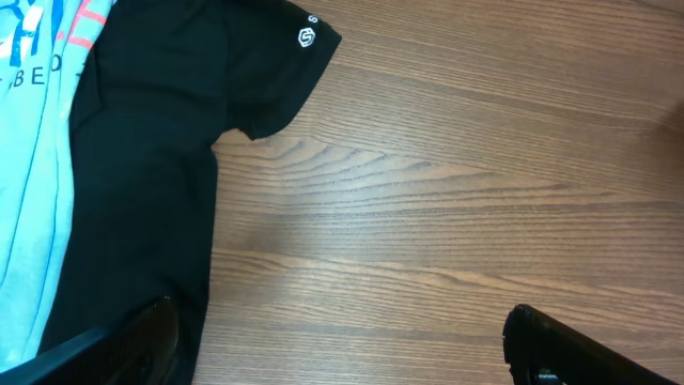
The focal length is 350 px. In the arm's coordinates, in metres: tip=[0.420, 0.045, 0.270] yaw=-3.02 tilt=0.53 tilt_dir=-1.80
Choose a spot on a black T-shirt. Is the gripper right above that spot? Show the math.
Black T-shirt: at (205, 67)
Spot straight below the gripper: (290, 234)
Error right in the picture ≈ -0.085 m
Error up in the picture ≈ 0.161 m
Picture right, in the arm's axes = (cos(yaw), sin(yaw)) = (cos(-3.02), sin(-3.02)) = (-0.993, -0.121)
Picture up, in the arm's axes = (-sin(yaw), cos(yaw)) = (0.121, -0.993)
Move = error right × picture right + error up × picture up = -0.085 × (-0.993, -0.121) + 0.161 × (0.121, -0.993) = (0.104, -0.150) m
New position = tip + move = (0.420, 0.045) + (0.104, -0.150) = (0.524, -0.105) m
Distance to move = √(0.104² + (-0.150)²) = 0.183 m
Lined up (within 0.02 m)? 0.183 ≥ 0.02, so no
